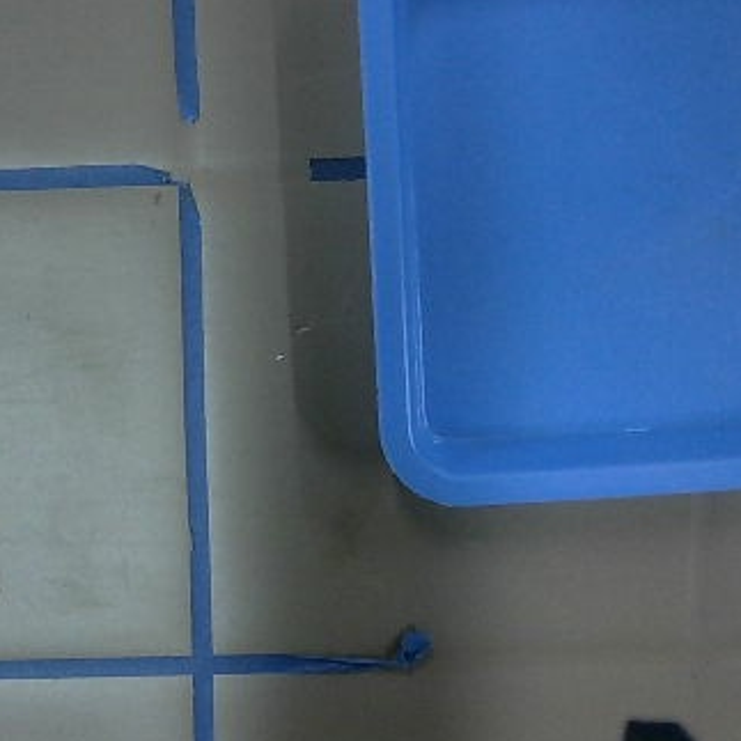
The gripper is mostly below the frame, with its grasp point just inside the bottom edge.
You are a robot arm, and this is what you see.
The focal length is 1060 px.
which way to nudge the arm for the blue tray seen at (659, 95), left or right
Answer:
right
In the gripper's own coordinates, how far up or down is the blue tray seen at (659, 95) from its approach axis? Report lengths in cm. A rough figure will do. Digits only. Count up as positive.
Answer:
14
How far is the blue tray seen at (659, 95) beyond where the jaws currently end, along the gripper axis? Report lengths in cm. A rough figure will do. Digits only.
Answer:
34
